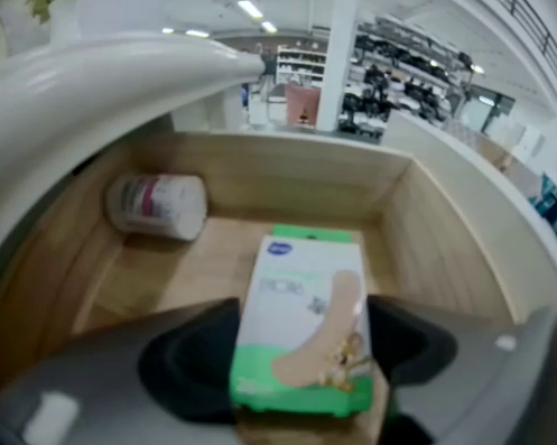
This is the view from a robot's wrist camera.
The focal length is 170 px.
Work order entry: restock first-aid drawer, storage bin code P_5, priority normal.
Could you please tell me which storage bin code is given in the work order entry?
The storage bin code is P_5.

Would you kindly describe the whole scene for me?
A gripper with dark fingertips is around a white and green box with a picture of a sticking plaster, inside an open wooden drawer or container. A white cylindrical bottle with a pink label lies on its side towards the back left. Beyond it is a large indoor space with ceiling lights, a white column and cluttered shelves.

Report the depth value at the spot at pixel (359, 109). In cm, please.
Seen from the camera, the spot at pixel (359, 109) lies at a depth of 189 cm.

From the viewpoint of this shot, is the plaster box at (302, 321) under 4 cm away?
Nope

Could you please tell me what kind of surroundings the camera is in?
Indoors, in a large, brightly lit room

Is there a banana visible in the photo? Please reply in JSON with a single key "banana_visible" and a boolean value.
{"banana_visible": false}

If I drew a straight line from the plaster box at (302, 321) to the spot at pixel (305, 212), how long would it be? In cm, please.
The distance separating the plaster box at (302, 321) and the spot at pixel (305, 212) is roughly 10 cm.

